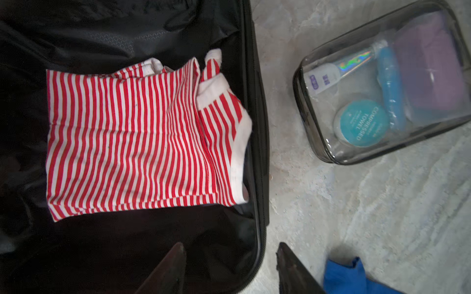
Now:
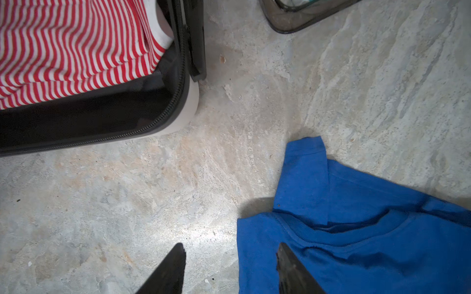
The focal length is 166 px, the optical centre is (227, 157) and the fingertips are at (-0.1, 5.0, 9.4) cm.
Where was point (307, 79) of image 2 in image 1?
[347, 202]
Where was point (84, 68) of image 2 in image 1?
[158, 194]
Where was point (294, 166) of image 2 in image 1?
[338, 289]
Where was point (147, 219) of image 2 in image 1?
out of view
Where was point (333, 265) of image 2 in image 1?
out of view
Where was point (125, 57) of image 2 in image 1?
[197, 193]
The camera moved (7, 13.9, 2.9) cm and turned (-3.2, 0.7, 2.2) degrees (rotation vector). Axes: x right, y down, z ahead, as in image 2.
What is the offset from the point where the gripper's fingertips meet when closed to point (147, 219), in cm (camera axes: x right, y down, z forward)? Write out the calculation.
In image 1: out of view, so can't triangulate
Depth ≈ 25.8 cm
Right of the camera ≈ -12.4 cm
Down from the camera ≈ 8.9 cm
Offset = (right, down, depth) - fingertips = (-12.4, 8.9, 25.8) - (-0.1, 5.0, 9.4) = (-12.3, 3.9, 16.4) cm
Is that point where the fingertips would close? no
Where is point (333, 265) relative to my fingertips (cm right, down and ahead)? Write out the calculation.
In image 1: out of view, so can't triangulate
Depth ≈ 21.3 cm
Right of the camera ≈ 13.7 cm
Down from the camera ≈ 13.0 cm
Offset = (right, down, depth) - fingertips = (13.7, 13.0, 21.3) - (-0.1, 5.0, 9.4) = (13.8, 8.0, 11.9) cm
Is that point where the fingertips would close? no
